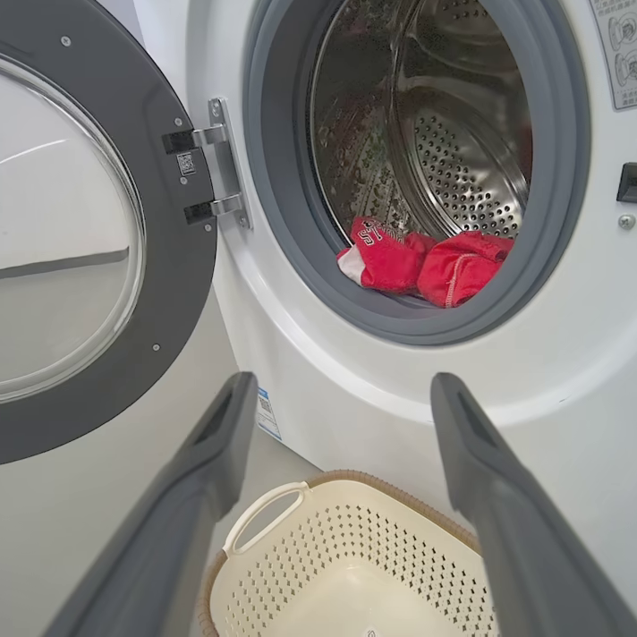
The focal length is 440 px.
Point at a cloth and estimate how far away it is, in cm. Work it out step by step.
Position in the image: (462, 259)
Edge pixels: (426, 298), (489, 235)
Span in pixels = √((489 − 426)² + (298 − 235)²) = 89 px
Real span ≈ 8.3 cm
Distance from the camera = focal length × real span / span in pixels = 440 × 8.3 / 89 = 41.0 cm
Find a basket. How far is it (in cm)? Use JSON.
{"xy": [360, 566], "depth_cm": 51.3}
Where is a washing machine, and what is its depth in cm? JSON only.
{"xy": [54, 159], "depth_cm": 39.7}
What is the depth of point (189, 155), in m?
0.46
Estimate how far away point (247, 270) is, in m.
0.54
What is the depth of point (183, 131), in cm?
44.9
